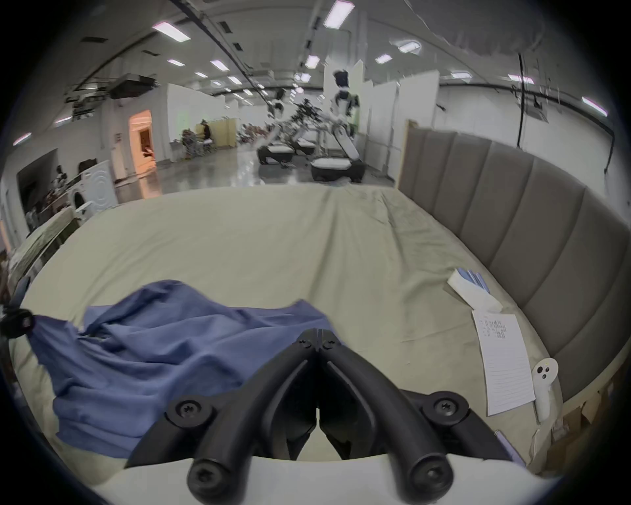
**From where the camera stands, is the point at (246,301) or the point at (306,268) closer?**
The point at (246,301)

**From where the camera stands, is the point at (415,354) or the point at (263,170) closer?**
The point at (415,354)

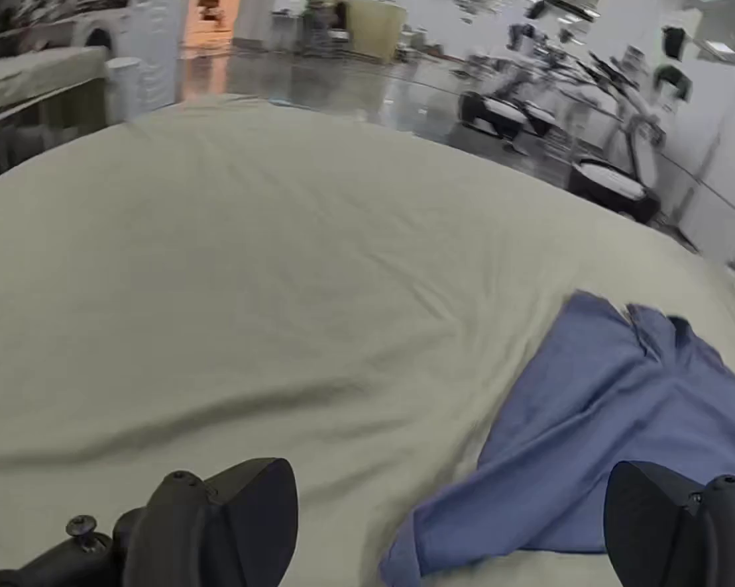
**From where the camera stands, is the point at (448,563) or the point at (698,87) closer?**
The point at (448,563)

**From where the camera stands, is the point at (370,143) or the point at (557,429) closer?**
The point at (557,429)

